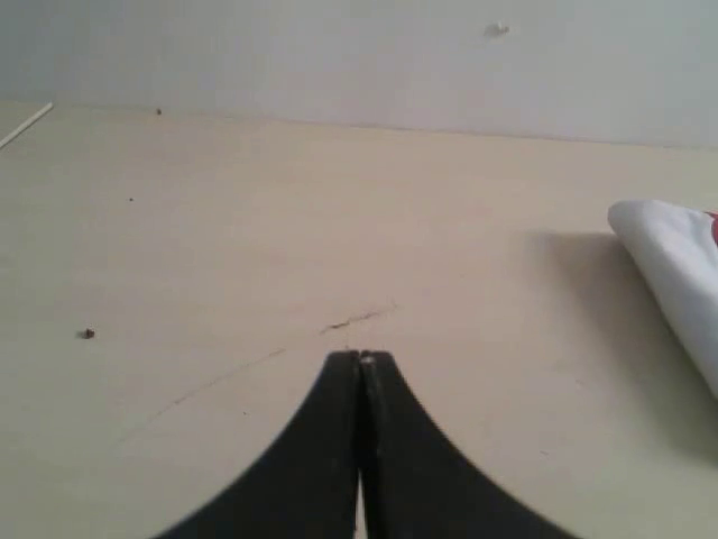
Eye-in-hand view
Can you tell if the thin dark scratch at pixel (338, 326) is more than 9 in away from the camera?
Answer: yes
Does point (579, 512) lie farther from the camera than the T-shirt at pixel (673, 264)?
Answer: no
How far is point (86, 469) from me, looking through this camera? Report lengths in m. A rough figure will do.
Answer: 0.28 m
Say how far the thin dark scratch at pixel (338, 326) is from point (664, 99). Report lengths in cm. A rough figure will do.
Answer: 52 cm
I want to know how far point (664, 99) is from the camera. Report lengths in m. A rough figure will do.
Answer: 0.66 m
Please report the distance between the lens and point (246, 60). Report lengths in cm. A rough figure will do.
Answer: 63 cm
